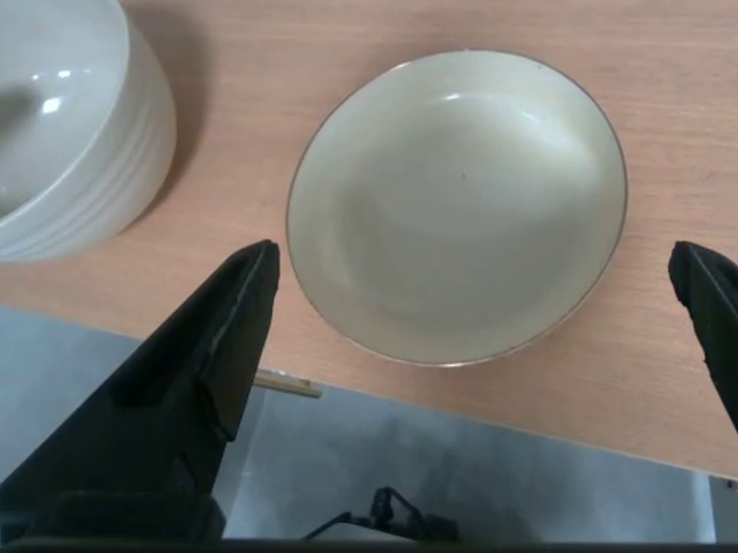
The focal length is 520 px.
Q1. To reach the dish at x=458, y=205, does the deep bowl at x=30, y=125 need to go left or right, judging by the image?
A1. right

Q2. I need to know whether the dish at x=458, y=205 is too wide for fingers that open to 8.6 cm. Is it? Reply YES or NO.
A2. YES

